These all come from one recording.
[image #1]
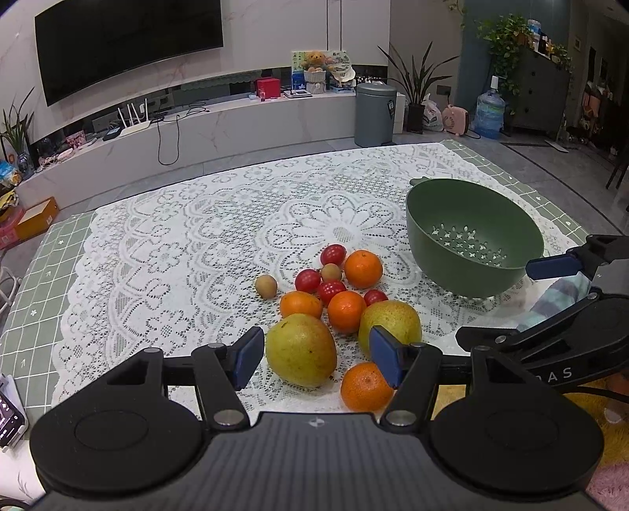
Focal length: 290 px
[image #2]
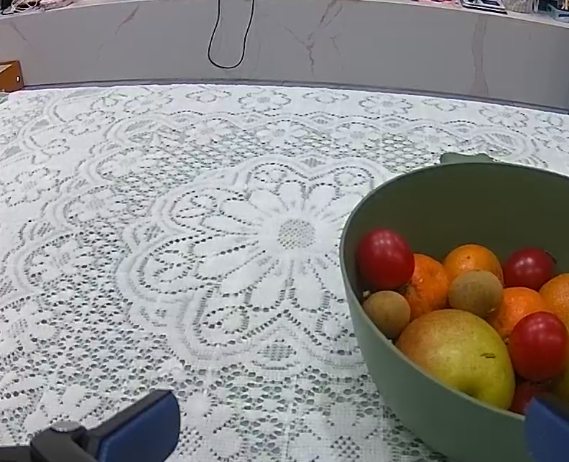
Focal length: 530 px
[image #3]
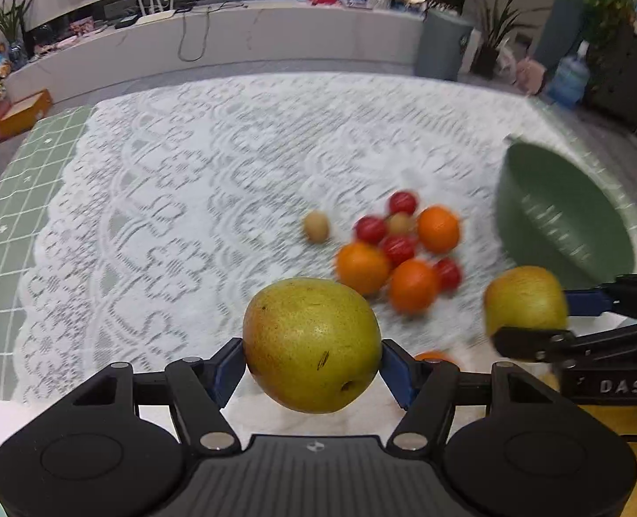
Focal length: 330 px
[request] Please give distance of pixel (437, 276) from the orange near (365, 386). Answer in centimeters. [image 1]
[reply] 16.3cm.
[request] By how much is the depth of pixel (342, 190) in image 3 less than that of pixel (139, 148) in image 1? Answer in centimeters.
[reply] 105.7cm.
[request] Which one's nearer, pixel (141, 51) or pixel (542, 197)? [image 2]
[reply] Pixel (542, 197).
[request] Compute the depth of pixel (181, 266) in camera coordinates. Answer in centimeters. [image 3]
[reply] 27.5cm.
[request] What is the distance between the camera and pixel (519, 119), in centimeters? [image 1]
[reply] 210.6cm.
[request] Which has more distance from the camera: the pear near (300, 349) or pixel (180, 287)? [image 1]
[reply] Pixel (180, 287).
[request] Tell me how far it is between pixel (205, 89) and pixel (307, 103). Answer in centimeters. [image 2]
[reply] 13.7cm.
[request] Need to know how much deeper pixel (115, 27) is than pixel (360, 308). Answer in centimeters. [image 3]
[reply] 100.0cm.
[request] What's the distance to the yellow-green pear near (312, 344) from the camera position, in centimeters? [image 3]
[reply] 11.9cm.
